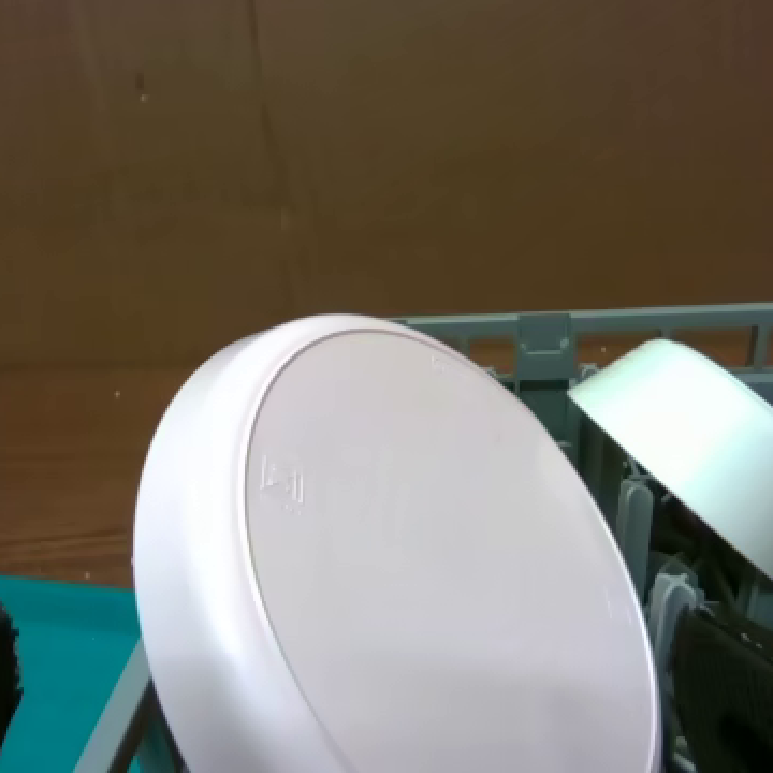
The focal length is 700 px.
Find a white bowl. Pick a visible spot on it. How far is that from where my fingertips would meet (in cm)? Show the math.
Where the fingertips would meet: at (342, 639), depth: about 9.5 cm
White bowl: at (720, 447), depth: about 25.7 cm
Forward = object depth - fingertip depth = 25.7 - 9.5 = 16.2 cm
Right of the fingertips: about 14.0 cm
Down from the fingertips: about -1.1 cm
Total distance = sqrt(forward^2 + right^2 + down^2) = sqrt(16.2^2 + 14.0^2 + (-1.1)^2) = 21.4 cm
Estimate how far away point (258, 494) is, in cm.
14.9
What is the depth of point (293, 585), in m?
0.140
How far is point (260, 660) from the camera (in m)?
0.125
